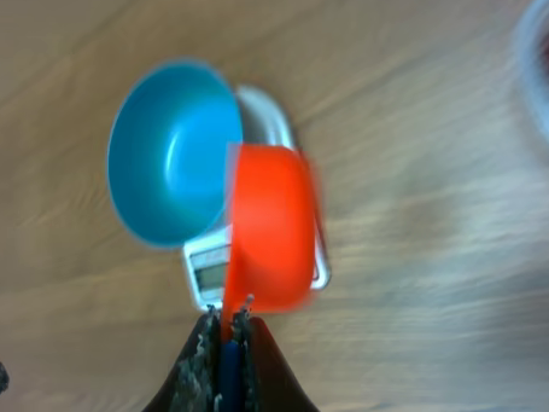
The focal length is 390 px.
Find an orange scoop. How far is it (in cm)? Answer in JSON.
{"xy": [273, 210], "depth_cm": 10.6}
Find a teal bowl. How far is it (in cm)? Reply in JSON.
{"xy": [176, 128], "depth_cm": 41.8}
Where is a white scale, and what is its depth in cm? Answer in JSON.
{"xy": [264, 121], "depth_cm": 36.9}
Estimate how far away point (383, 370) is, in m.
0.33
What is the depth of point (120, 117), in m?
0.39
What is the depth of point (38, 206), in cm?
65.6
